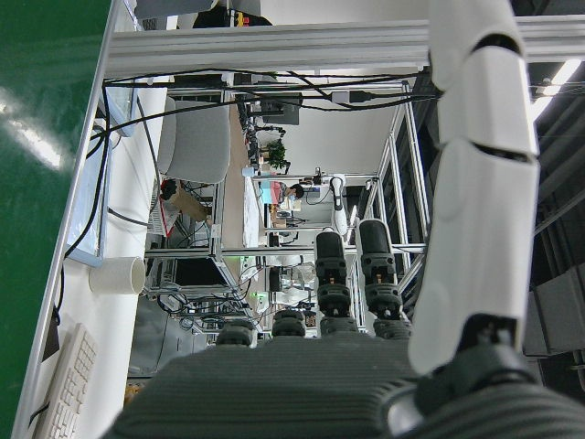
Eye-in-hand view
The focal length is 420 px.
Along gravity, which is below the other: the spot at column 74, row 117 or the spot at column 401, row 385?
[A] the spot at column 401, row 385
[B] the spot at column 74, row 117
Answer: B
